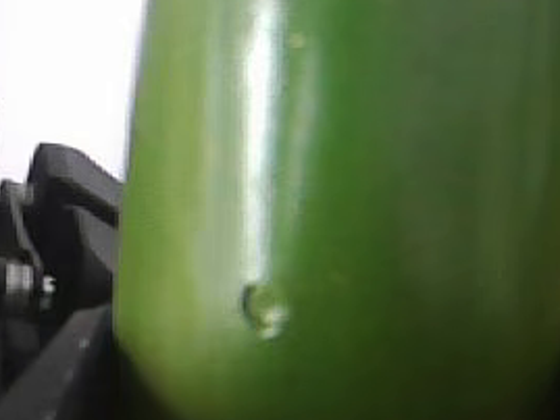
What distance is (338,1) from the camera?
84 millimetres

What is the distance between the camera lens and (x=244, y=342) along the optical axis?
0.088m

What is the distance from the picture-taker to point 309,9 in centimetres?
8.4

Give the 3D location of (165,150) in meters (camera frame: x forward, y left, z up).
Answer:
(0.093, 0.010, 0.005)

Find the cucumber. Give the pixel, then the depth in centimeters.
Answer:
[361, 177], 8.4 centimeters

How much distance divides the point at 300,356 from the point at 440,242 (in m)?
0.015

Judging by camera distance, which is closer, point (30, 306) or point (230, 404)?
point (230, 404)

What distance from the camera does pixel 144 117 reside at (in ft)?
0.320

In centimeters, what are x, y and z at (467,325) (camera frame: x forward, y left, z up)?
(8.8, -1.6, -1.0)

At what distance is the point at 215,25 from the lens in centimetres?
8.8

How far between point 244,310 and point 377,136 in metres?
0.019

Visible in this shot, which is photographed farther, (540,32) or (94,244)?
(94,244)

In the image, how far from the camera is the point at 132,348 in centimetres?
9.9

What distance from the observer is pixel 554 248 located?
9.3 cm

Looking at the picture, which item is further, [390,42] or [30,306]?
[30,306]

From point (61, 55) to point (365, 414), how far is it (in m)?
0.596

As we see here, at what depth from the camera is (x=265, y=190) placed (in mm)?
86

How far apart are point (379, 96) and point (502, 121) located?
11 mm
